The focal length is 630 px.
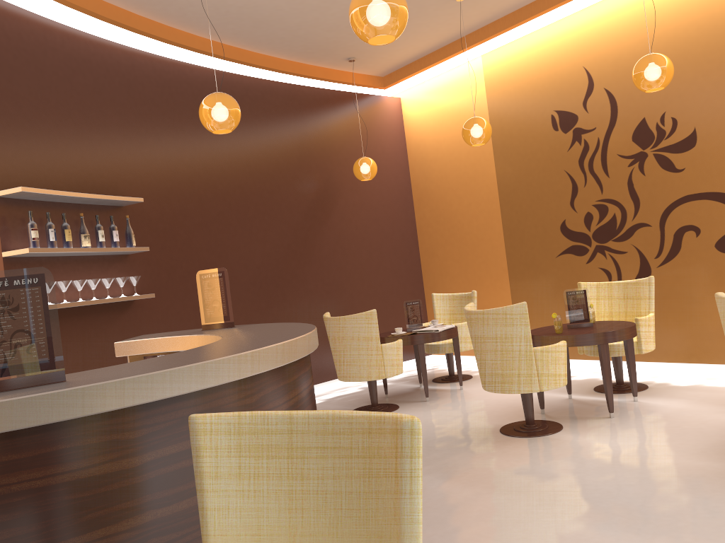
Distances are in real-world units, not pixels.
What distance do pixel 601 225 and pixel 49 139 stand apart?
5400mm

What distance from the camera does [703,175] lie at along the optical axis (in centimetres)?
589

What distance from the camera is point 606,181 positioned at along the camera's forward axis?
6.65 meters

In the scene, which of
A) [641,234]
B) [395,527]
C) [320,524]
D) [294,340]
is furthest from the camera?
[641,234]

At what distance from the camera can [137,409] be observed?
2.18 metres

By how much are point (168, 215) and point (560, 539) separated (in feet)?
15.4

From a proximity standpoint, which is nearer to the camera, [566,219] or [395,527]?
[395,527]

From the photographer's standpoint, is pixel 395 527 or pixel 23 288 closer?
pixel 395 527

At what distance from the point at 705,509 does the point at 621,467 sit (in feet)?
2.37

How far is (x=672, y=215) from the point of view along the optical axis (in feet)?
20.1

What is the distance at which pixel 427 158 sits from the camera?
8.66 metres

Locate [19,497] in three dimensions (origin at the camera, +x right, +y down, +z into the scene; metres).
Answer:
(-1.08, 0.71, 1.98)

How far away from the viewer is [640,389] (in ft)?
18.7

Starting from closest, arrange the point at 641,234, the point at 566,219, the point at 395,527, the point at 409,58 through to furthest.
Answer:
the point at 395,527 < the point at 641,234 < the point at 566,219 < the point at 409,58

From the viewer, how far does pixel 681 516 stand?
119 inches

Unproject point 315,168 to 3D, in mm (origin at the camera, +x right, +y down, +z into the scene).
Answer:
(-591, -1293, 7881)

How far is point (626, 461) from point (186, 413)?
286 cm

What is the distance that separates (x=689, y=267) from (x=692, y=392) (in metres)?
1.31

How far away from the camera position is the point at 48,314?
222 cm

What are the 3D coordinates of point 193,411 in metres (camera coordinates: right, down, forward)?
(-0.63, 0.52, 2.33)

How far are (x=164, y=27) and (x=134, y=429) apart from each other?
5.02 metres

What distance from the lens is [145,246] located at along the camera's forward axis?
5.94 meters

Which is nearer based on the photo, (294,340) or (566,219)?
(294,340)
